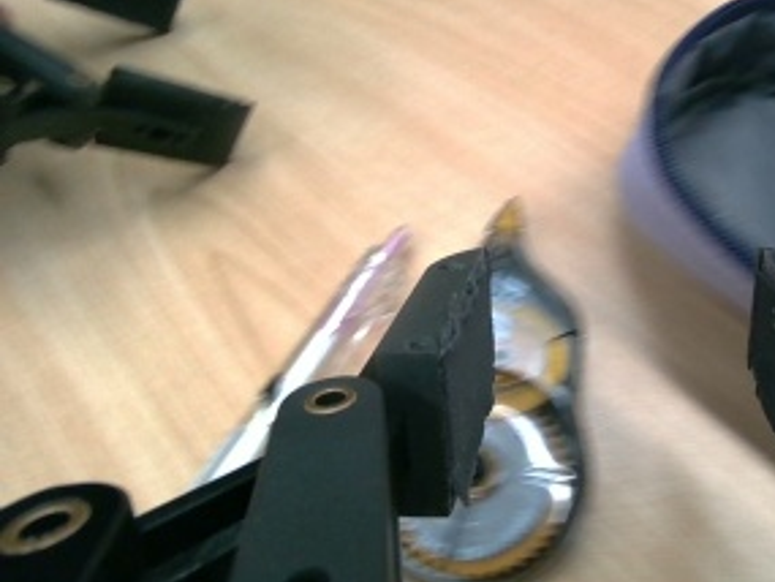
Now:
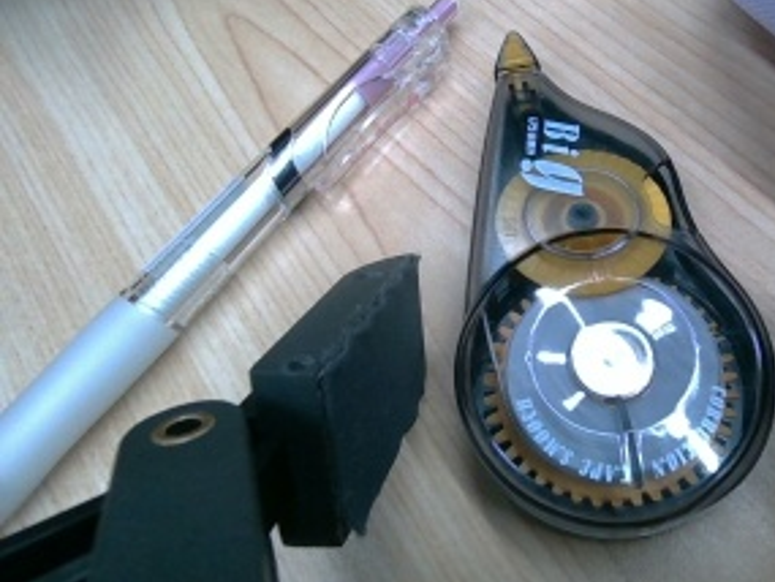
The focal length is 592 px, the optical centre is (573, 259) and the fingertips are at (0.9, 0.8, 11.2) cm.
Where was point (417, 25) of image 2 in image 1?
[379, 264]
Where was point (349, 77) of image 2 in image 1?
[333, 307]
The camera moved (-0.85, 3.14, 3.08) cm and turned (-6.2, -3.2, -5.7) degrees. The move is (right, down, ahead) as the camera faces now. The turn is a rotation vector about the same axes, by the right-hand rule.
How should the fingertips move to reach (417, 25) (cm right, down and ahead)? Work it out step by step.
In image 1: (379, 264)
Lens distortion: small
With the camera's turn undone = (379, 264) rotated by (6.2, 3.2, 5.7) degrees = (417, 183)
Disparity in y = 183 - 25 = 158 px
Pixels from centre = 183 - 259 = -76 px
Depth = (focal length * move down - pixels from centre * move ahead) / disparity = (592 * 3.14 - (-76) * 3.08) / 158 = (1858.88 - (-234.08)) / 158 = 2092.96 / 158 = 13.2 cm
Right of the camera = (x - centre x) * depth / focal length = (417 - 573) * 13.2 / 592 = -3.5 cm
Down from the camera = (y - centre y) * depth / focal length = (25 - 259) * 13.2 / 592 = -5.2 cm
Offset = (right, down, depth) - fingertips = (-3.5, -5.2, 13.2) - (0.9, 0.8, 11.2) = (-4.4, -6.0, 2.0) cm
Would the fingertips close on that exact spot? no
